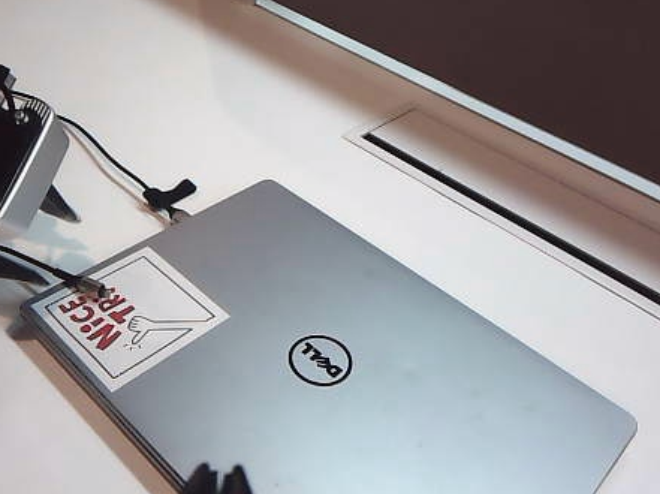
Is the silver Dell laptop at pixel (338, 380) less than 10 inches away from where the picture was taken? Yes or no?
no
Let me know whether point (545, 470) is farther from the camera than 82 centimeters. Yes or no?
no
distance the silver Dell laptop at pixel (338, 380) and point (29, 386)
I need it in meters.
approx. 0.187 meters
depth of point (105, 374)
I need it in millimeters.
approx. 396 millimeters
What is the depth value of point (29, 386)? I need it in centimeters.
approx. 40.4 centimeters
